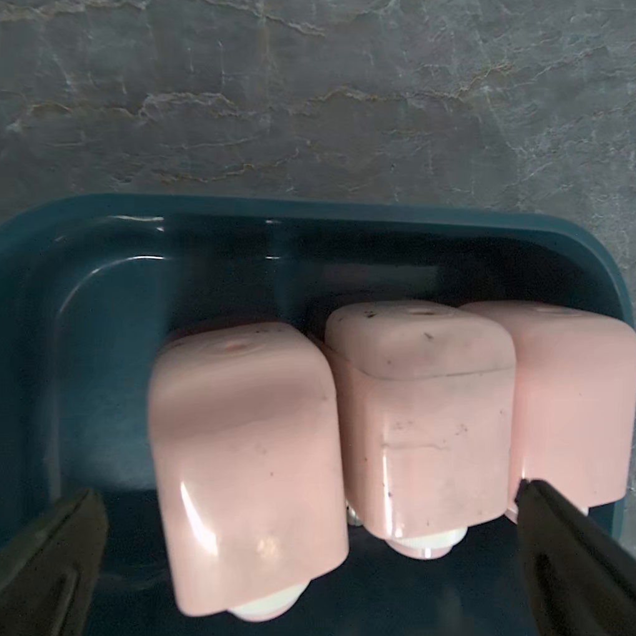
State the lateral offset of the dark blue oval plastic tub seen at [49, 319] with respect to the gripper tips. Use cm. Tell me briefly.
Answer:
My estimate is 10.1 centimeters to the left.
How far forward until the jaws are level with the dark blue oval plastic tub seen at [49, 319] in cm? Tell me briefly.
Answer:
Roughly 7.7 centimeters ahead of the tips.
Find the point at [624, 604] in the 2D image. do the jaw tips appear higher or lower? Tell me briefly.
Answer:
In the 2D image, the jaw tips appear higher than the point at [624, 604].
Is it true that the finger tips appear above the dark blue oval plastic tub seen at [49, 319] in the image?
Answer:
No.
